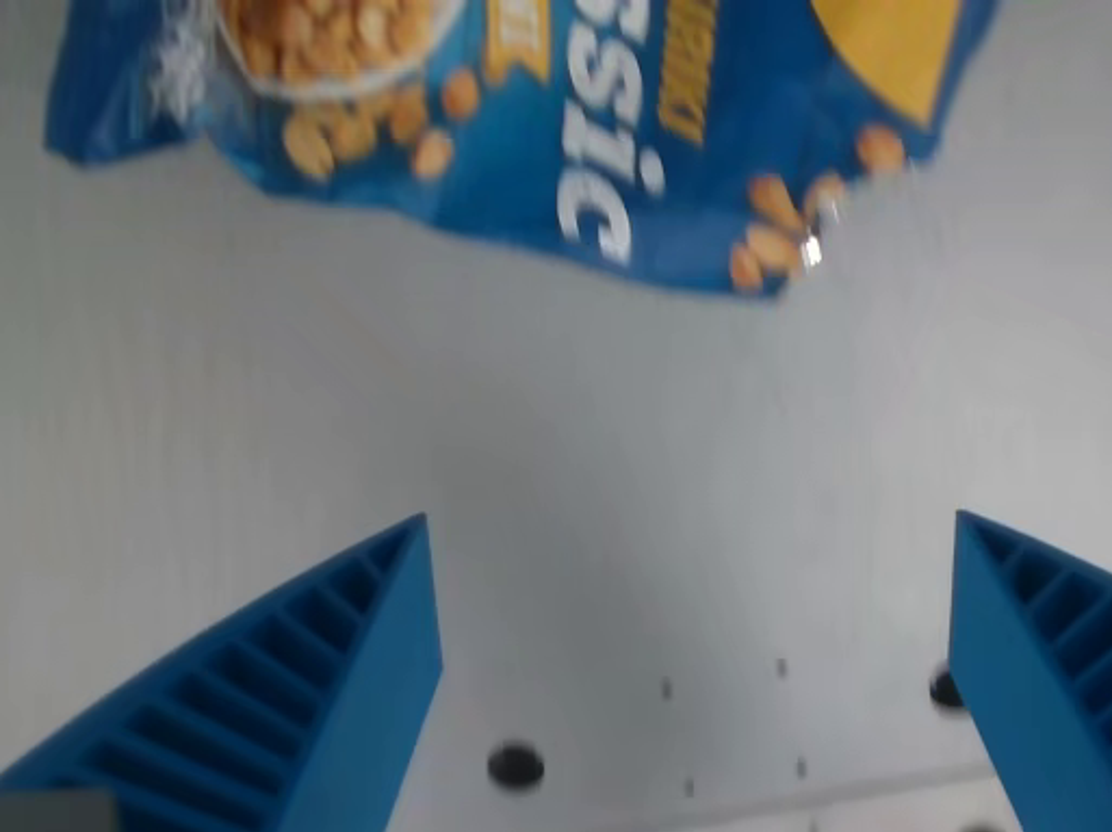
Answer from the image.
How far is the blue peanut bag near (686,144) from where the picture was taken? about 12.3 inches
